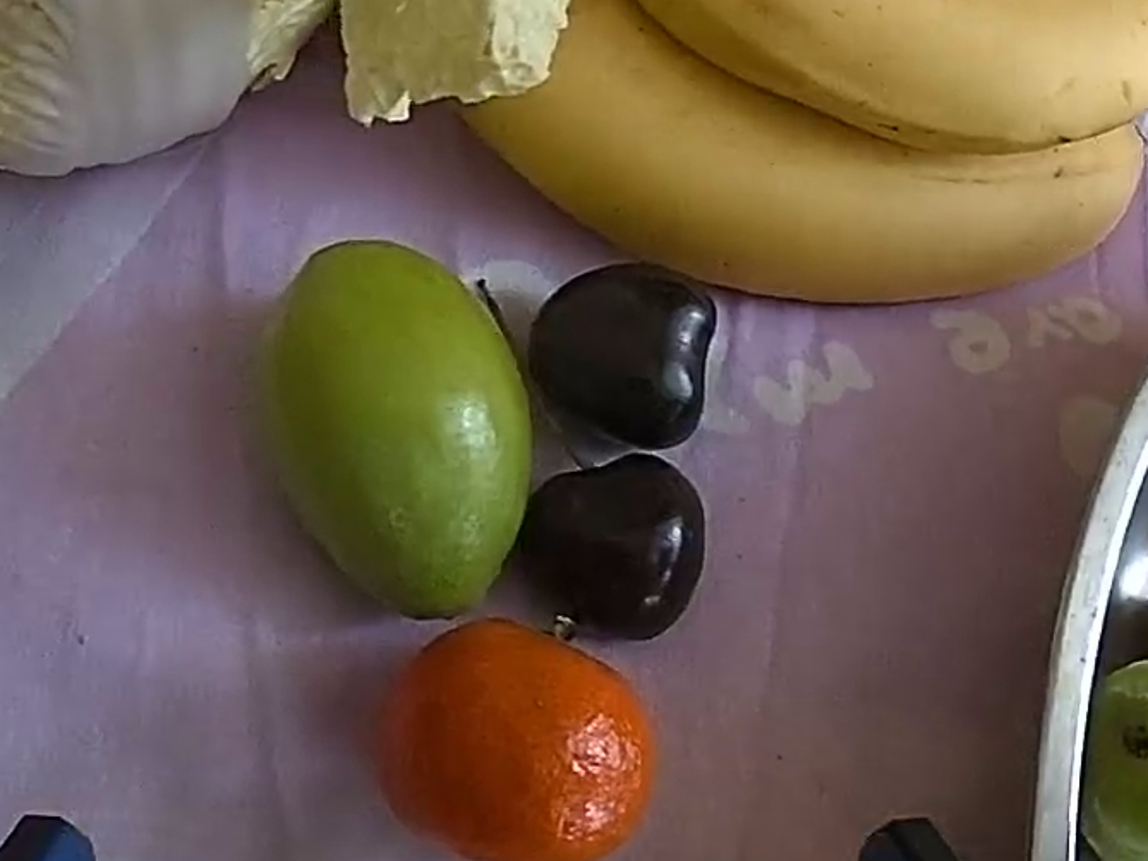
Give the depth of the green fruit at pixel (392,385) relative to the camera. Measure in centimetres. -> 13.8
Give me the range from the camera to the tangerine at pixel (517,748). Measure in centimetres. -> 13.0
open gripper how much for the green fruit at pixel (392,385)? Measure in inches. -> 1.4
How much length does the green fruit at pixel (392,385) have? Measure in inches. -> 2.0
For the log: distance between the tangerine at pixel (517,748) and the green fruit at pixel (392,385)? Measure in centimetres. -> 5.0
